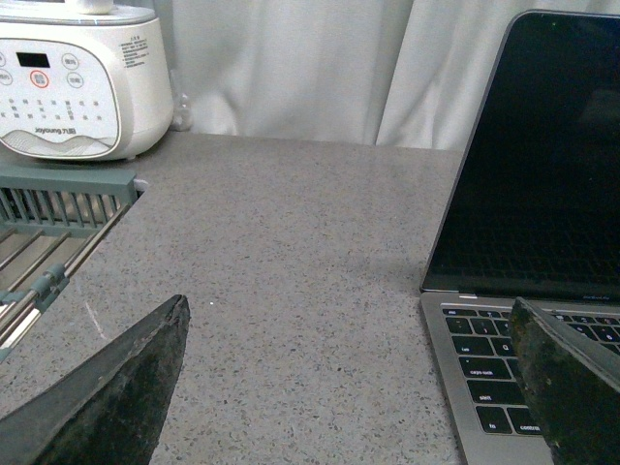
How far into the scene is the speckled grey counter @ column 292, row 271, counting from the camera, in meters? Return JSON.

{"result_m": 0.348}

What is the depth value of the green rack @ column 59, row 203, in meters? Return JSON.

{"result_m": 0.499}

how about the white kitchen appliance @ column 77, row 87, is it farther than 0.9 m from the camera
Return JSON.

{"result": false}

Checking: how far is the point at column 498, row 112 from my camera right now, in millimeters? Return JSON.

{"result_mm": 223}

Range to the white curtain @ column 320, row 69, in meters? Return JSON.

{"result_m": 0.560}

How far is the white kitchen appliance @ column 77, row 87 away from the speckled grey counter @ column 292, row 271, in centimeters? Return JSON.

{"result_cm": 33.1}

